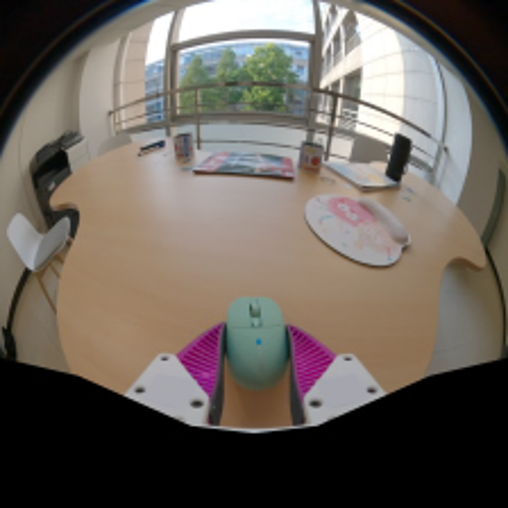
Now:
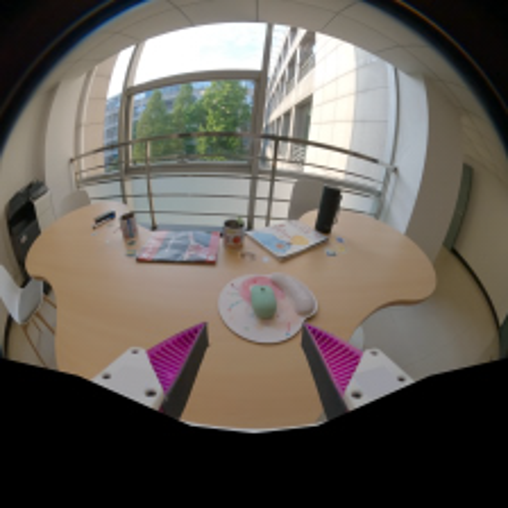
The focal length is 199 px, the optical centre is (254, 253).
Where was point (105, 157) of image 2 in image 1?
[148, 107]
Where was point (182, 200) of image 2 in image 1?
[233, 147]
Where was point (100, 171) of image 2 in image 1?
[143, 120]
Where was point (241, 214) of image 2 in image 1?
hidden
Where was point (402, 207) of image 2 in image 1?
[451, 187]
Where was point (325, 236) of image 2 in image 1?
[397, 183]
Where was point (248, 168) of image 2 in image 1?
[304, 121]
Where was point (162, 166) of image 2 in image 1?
[212, 113]
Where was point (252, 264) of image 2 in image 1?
[334, 187]
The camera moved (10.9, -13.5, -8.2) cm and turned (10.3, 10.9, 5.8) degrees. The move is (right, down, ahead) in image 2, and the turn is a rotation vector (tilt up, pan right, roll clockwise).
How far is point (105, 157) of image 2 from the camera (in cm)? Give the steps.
In image 1: (148, 107)
Lens distortion: too large to triangulate
Depth ≈ 168.7 cm
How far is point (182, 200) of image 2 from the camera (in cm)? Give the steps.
In image 1: (233, 147)
Lens distortion: too large to triangulate
Depth ≈ 201.4 cm
